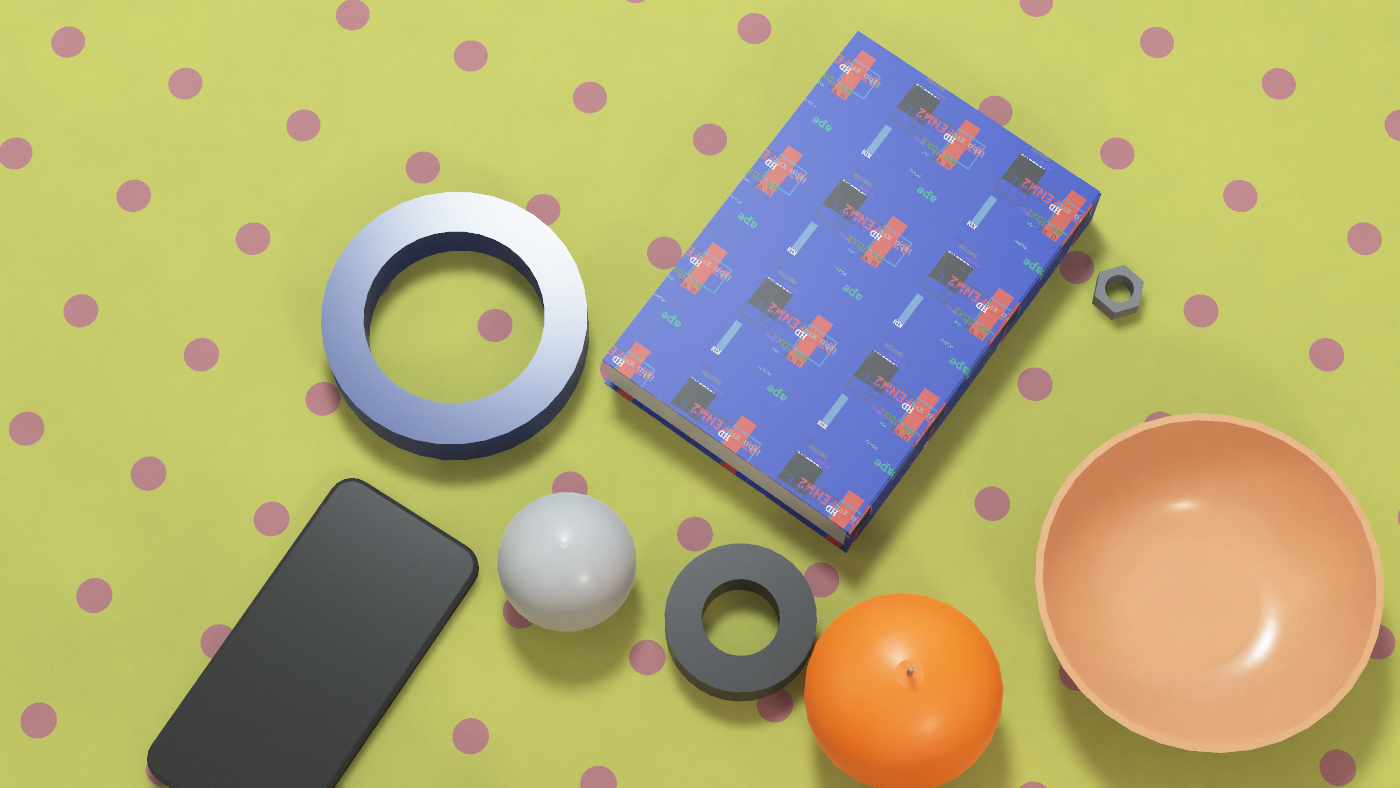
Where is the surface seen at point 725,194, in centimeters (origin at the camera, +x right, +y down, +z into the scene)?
(1.1, -8.6, 128.3)

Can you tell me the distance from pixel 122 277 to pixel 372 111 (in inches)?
5.12

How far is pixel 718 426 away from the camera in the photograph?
1.22 m

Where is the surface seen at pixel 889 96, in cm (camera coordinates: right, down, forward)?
(8.1, -12.7, 126.2)

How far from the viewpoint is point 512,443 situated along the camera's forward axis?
124.4 centimetres

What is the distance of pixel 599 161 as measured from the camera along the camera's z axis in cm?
128.8

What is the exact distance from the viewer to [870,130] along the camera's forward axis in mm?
1257

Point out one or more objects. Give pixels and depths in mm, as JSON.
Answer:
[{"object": "nut", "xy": [1121, 278], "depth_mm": 1266}]

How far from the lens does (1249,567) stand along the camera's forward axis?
4.039 ft

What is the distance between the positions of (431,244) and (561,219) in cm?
5.8

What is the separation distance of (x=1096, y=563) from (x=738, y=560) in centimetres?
14.9

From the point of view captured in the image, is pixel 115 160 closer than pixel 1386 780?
No

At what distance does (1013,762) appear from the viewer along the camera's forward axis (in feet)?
3.97

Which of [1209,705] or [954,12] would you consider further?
[954,12]

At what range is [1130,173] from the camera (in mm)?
1287

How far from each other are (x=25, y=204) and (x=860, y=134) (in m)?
0.36

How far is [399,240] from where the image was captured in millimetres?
1251

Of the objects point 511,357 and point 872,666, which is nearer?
point 872,666
